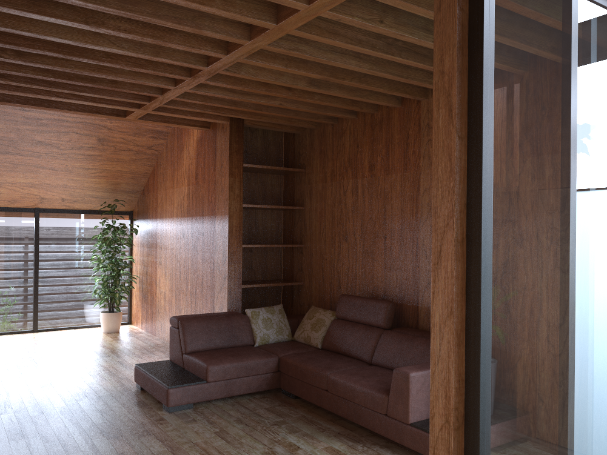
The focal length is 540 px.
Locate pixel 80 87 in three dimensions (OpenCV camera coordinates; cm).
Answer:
(-165, -104, 401)

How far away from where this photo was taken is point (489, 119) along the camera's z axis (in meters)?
1.71

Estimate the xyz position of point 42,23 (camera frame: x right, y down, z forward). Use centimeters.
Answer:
(-137, -107, 285)

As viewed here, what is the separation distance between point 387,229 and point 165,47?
2.20 meters

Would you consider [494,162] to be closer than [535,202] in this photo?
No

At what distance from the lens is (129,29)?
2822 millimetres

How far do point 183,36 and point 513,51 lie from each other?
6.36 feet

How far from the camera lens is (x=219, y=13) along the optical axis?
253 cm

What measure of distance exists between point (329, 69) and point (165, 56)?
104 centimetres

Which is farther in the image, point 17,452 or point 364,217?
point 364,217

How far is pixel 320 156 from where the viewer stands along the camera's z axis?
5.20 m

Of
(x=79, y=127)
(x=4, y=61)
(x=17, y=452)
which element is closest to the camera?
(x=17, y=452)

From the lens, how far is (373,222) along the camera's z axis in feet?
14.9

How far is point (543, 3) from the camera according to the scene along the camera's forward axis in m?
1.56

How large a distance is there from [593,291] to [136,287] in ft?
21.6

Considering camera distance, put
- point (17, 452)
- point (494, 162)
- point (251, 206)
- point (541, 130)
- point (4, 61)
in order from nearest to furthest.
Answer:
point (541, 130) < point (494, 162) < point (17, 452) < point (4, 61) < point (251, 206)

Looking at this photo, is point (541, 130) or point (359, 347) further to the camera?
point (359, 347)

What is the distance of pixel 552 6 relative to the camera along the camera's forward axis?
5.05 ft

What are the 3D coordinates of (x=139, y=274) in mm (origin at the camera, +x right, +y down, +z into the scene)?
(-2163, 626, 7126)

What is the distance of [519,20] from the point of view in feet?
5.34

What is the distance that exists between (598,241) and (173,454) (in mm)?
2564

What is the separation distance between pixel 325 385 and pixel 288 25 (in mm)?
2363

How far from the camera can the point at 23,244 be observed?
6.71m
